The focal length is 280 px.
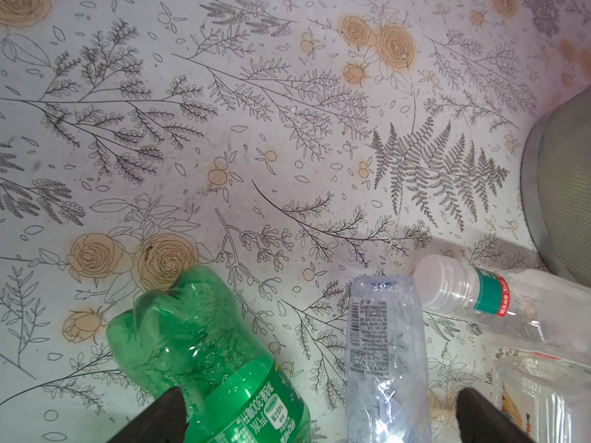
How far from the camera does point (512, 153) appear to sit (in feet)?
0.889

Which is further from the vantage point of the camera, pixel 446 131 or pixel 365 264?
pixel 446 131

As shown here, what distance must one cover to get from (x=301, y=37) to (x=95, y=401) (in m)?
0.281

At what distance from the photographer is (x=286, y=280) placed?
206 millimetres

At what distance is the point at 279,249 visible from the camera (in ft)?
0.686

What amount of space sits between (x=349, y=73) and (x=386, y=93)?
37mm

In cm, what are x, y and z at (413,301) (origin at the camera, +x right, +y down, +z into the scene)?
(7.7, 4.9, 17.0)

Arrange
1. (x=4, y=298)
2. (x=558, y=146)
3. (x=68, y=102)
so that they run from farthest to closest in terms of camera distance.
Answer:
(x=558, y=146) > (x=68, y=102) > (x=4, y=298)

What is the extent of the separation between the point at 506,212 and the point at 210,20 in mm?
304

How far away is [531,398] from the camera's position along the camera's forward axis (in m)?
0.183

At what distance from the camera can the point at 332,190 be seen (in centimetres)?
22.5

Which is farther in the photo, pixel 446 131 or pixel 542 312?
pixel 446 131

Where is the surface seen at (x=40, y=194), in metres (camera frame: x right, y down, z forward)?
(-0.151, -0.014, 0.187)

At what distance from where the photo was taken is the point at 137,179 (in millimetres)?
199

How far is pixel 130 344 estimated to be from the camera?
141 millimetres

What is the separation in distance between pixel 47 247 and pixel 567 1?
22.51 inches

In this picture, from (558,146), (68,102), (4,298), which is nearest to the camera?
(4,298)

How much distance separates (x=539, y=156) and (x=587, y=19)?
23.7 cm

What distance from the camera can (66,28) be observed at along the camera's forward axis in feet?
0.680

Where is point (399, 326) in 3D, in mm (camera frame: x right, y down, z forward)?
(65, 61, 164)

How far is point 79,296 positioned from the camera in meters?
0.181

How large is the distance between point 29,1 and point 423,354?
0.327 m
